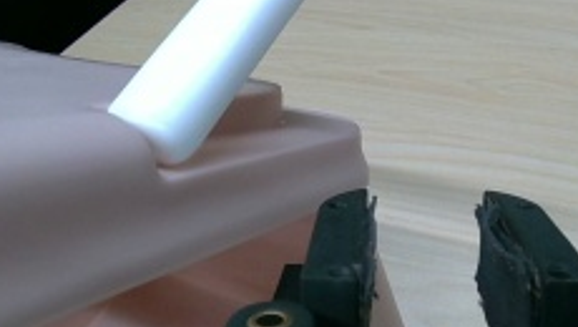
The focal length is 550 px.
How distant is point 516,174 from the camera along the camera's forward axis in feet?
1.034

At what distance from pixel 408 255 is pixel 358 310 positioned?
238mm

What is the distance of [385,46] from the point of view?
0.455 meters

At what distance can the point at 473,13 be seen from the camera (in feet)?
1.465

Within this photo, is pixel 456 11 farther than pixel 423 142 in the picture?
Yes

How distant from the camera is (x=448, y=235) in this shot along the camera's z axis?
0.990 ft

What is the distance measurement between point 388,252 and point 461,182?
6.6 centimetres

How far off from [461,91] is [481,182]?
8.9 centimetres

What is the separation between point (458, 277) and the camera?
0.921 ft

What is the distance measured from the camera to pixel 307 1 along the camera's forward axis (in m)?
0.553

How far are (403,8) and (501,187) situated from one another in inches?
9.18

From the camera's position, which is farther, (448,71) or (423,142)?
(448,71)

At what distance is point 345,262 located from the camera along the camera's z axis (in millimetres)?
77

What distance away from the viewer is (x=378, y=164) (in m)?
0.361

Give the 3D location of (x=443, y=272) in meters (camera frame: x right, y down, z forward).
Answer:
(0.084, 0.060, 0.287)

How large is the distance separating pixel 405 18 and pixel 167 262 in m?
0.399

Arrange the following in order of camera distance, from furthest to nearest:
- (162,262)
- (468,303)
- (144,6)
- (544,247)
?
1. (144,6)
2. (468,303)
3. (162,262)
4. (544,247)

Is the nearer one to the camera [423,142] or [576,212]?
[576,212]

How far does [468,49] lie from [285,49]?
0.545ft

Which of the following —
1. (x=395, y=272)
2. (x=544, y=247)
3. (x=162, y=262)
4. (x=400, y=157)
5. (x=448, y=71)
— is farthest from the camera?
(x=448, y=71)

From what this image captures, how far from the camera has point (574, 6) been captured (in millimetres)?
409

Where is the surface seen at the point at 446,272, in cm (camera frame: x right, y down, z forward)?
(8.6, 5.9, 28.6)

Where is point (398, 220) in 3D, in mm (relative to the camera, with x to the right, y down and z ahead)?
(66, 34, 322)
